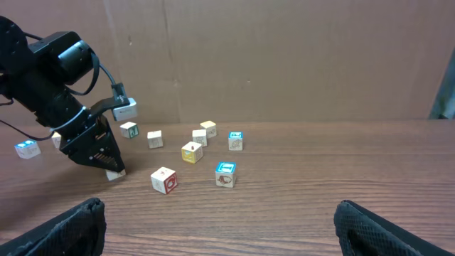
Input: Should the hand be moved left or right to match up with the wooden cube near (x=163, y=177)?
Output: Left.
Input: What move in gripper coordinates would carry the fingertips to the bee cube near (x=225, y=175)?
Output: 0.2 centimeters to the left; 16.1 centimeters down; 24.5 centimeters forward.
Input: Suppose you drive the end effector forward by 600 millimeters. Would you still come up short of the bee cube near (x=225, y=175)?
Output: Nope.
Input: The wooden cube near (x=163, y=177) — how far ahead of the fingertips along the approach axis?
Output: 23.8 centimeters.
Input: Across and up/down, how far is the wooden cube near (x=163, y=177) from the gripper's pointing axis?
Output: 10.3 centimeters to the left; 16.1 centimeters down.
